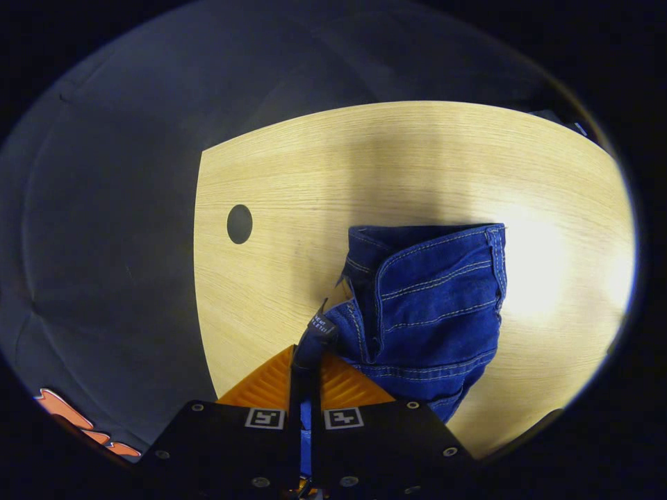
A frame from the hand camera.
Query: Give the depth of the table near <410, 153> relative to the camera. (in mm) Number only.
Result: 169
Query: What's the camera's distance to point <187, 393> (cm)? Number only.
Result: 29.9
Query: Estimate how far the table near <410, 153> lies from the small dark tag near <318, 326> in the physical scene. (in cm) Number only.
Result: 17.1
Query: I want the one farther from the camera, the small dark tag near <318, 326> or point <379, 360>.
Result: point <379, 360>
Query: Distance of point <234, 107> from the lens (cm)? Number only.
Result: 29.9
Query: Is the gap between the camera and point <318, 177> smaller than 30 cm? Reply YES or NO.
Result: YES
